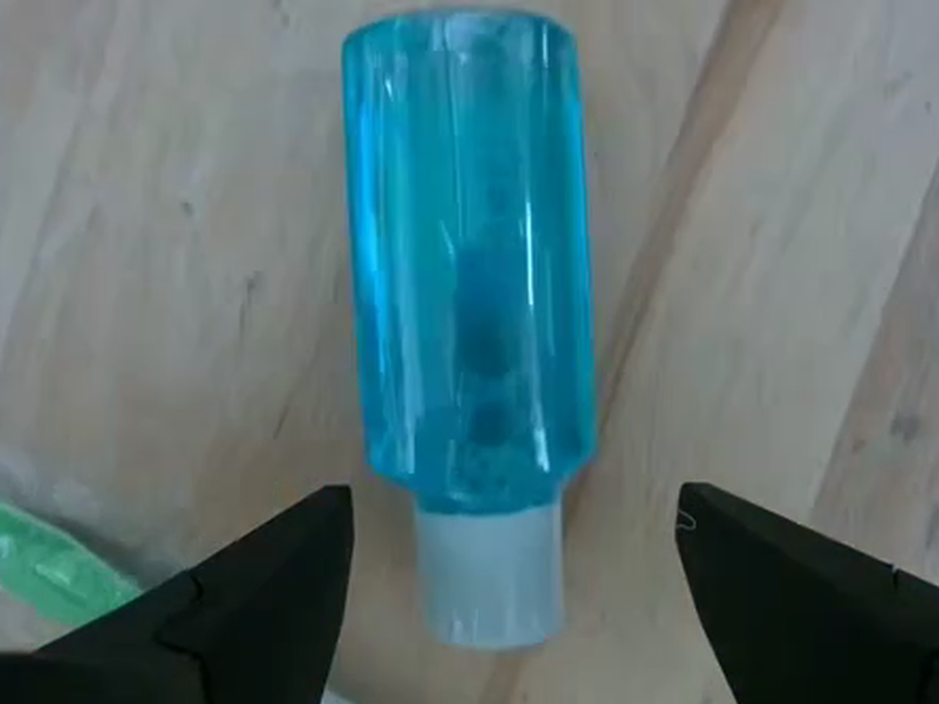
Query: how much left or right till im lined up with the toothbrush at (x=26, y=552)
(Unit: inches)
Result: left 3.0
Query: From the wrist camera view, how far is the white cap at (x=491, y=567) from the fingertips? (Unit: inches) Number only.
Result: 0.5
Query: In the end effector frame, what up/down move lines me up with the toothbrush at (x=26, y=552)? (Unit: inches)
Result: down 0.2
